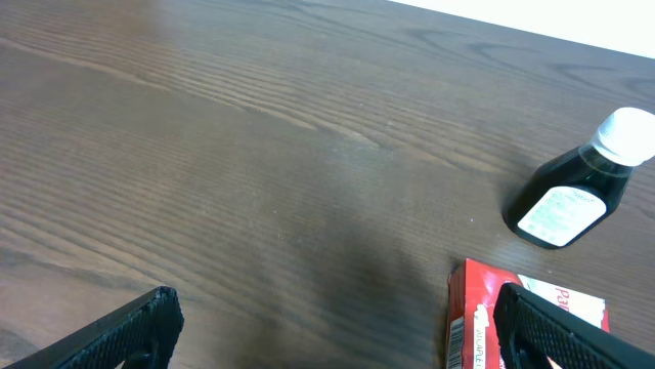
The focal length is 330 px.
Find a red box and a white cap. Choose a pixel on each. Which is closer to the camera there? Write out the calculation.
Red box: pixel (489, 320), depth ≈ 8.4 cm
White cap: pixel (626, 136), depth ≈ 18.7 cm
Compare the depths: 8.4 < 18.7
Closer to the camera: red box
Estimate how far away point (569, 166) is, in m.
0.21
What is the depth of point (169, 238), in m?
0.23
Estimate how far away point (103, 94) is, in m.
0.33
